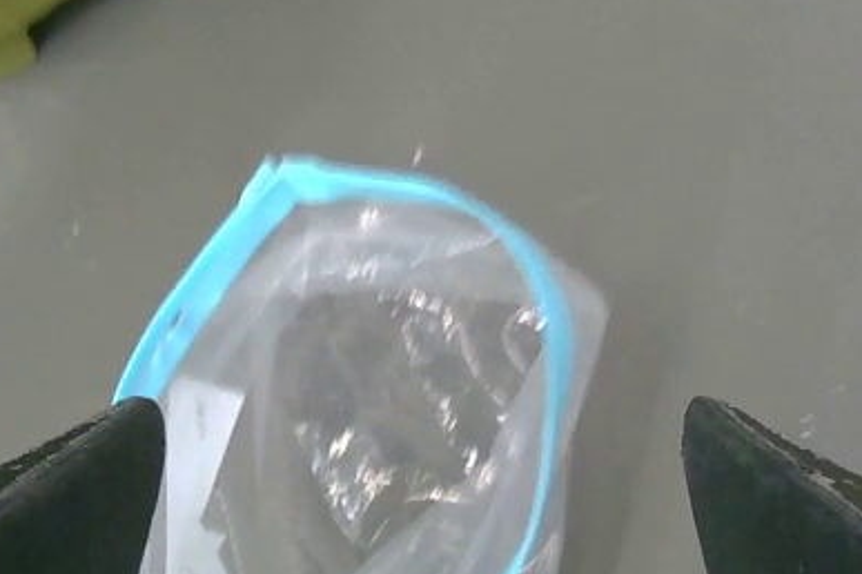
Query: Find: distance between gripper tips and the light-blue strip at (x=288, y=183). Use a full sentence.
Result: From the fingertips, the distance to the light-blue strip at (x=288, y=183) comes to 8.2 in.
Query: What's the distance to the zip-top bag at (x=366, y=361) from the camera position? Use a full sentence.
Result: In camera coordinates, the zip-top bag at (x=366, y=361) has a depth of 12.9 in.
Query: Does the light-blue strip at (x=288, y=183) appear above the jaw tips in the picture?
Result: Yes.
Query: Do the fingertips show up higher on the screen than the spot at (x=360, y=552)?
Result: Yes.
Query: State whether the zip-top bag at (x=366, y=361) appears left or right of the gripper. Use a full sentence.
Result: Compared with the jaws, the zip-top bag at (x=366, y=361) is off to the left.
